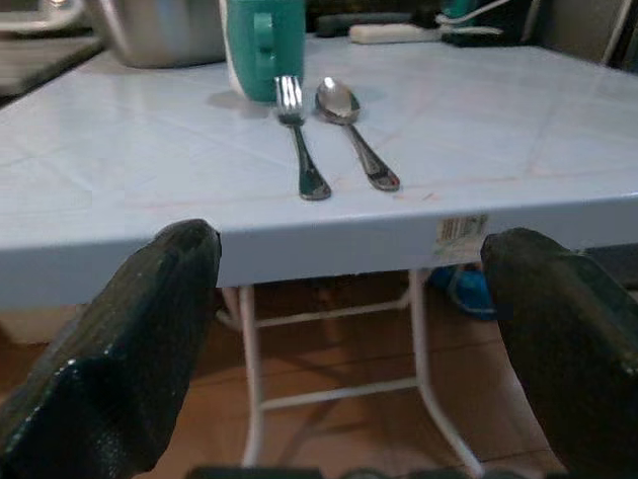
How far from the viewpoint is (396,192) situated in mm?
270

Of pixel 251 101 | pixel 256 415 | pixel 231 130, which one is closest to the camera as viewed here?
pixel 231 130

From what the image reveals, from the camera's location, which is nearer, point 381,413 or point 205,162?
point 205,162

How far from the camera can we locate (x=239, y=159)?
0.316 metres

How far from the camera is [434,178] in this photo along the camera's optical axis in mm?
287

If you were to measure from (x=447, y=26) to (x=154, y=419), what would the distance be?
2.809ft

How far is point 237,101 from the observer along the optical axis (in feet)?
1.486

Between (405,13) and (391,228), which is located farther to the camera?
(405,13)

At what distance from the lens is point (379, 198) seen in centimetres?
26.3

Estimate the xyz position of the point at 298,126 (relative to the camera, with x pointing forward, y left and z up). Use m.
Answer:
(0.368, 0.019, 0.102)

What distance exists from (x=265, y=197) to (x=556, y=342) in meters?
0.212

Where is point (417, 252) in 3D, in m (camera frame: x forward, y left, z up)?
(0.263, -0.063, -0.008)

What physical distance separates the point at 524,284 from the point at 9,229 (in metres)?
0.270

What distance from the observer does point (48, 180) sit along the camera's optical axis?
0.293 metres

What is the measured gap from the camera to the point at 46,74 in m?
0.606

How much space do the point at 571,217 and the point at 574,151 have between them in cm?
8.6

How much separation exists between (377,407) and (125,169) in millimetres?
803

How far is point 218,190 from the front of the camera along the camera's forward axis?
27.4 cm

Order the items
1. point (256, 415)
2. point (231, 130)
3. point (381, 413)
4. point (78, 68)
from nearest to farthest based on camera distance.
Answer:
point (231, 130), point (78, 68), point (256, 415), point (381, 413)

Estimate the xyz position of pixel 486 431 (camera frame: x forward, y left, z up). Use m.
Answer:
(0.864, -0.350, -0.402)

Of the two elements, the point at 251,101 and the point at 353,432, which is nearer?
the point at 251,101

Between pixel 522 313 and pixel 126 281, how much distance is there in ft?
0.247

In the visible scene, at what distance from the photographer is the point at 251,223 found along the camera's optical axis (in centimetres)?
24.1
